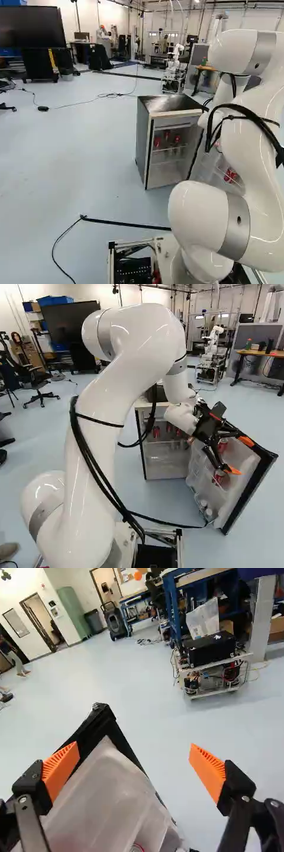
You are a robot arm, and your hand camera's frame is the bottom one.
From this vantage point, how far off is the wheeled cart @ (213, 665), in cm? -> 109.9 centimetres or so.
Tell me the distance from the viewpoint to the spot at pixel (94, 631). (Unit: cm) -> I'd estimate 615.9 centimetres.
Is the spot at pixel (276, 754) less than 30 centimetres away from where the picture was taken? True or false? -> false
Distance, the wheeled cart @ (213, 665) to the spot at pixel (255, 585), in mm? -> ~916 millimetres
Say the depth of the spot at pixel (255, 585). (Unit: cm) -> The depth is 128.0 centimetres.
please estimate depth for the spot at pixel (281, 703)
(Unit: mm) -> Somewhere near 1058 millimetres.
